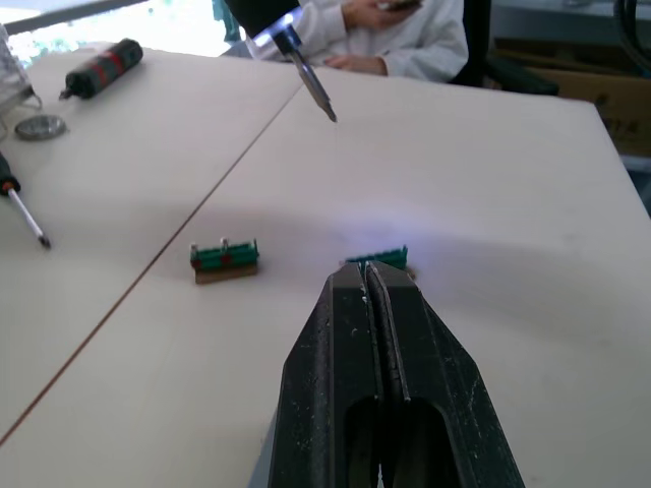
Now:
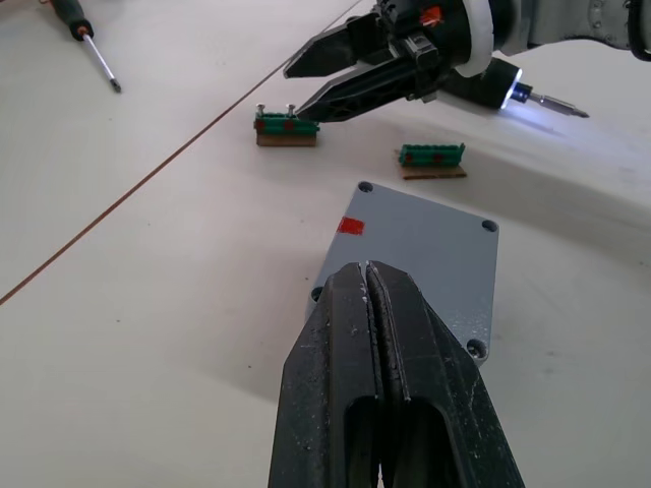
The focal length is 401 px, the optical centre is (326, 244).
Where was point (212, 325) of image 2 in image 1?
out of view
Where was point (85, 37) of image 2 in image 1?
[11, 192]
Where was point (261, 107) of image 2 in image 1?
[194, 247]
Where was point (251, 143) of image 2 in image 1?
[190, 283]
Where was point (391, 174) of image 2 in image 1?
hidden
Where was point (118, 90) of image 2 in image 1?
[47, 247]
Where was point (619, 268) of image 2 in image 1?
[582, 351]
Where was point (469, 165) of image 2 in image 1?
[415, 262]
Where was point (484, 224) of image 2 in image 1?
hidden
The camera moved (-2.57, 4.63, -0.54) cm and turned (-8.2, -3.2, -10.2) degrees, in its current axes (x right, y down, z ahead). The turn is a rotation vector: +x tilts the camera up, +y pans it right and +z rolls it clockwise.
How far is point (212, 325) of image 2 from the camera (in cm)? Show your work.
Match in image 1: out of view, so can't triangulate
Depth by eye ≈ 20.5 cm
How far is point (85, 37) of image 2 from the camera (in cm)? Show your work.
Match in image 1: (11, 192)
Lens distortion: too large to triangulate
Depth by eye ≈ 34.5 cm
